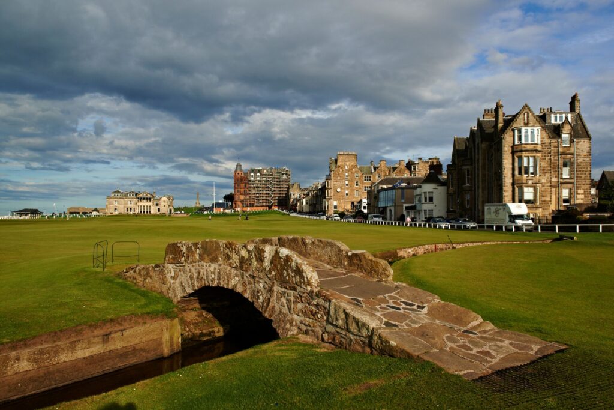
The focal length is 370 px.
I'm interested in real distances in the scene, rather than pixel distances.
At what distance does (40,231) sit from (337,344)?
179 ft

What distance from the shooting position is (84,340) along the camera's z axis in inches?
470

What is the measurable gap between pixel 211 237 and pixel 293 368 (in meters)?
30.5

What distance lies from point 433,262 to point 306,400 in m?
12.9

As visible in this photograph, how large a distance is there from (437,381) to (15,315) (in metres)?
13.0

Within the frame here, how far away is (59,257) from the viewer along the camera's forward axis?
72.7ft

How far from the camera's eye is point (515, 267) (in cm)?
1538

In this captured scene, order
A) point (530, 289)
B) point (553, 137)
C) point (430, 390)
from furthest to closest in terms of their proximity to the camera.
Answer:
point (553, 137) → point (530, 289) → point (430, 390)

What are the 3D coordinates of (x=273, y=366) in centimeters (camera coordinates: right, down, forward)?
(-68, 325, 752)

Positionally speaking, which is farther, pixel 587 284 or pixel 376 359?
pixel 587 284

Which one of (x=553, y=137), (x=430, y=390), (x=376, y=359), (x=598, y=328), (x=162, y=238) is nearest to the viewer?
(x=430, y=390)

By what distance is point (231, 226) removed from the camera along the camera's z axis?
54.0 metres

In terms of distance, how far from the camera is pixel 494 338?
748cm

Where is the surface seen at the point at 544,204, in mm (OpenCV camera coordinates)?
(31017, -78, 48781)

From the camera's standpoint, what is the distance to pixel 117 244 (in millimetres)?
31531

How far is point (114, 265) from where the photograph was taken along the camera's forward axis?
19219 millimetres

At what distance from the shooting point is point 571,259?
1662 cm

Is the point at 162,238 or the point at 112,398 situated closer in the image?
the point at 112,398

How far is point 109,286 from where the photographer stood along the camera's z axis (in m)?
15.9

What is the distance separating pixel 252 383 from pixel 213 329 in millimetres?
11284

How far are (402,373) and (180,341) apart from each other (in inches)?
465

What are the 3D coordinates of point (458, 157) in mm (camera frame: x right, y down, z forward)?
(25257, -7902, 62219)

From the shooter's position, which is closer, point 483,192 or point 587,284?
point 587,284
